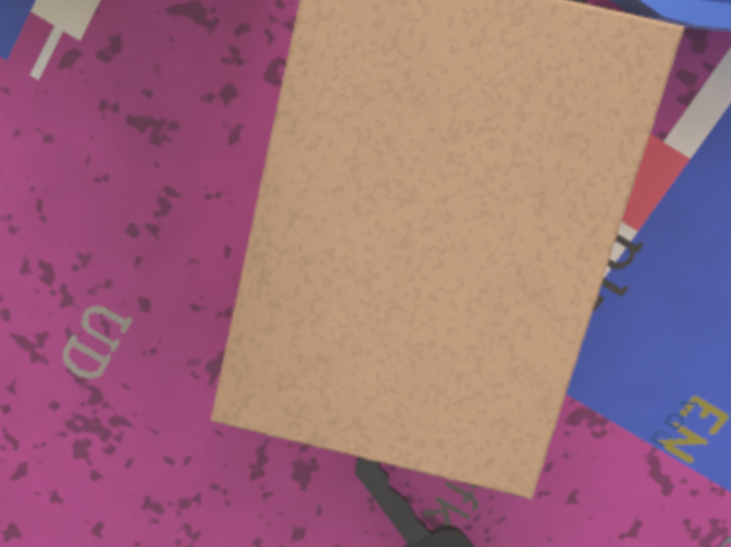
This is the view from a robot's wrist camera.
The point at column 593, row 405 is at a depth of 0.266 metres.
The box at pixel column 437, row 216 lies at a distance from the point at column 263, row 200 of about 0.040 metres.
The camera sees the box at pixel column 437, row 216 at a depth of 0.212 metres.
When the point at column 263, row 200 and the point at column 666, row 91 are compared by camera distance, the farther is the point at column 666, row 91.
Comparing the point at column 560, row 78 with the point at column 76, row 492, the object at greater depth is the point at column 76, row 492.
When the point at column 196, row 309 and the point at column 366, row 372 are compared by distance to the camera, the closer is the point at column 366, row 372.
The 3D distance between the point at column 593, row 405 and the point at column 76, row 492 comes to 0.156 metres.
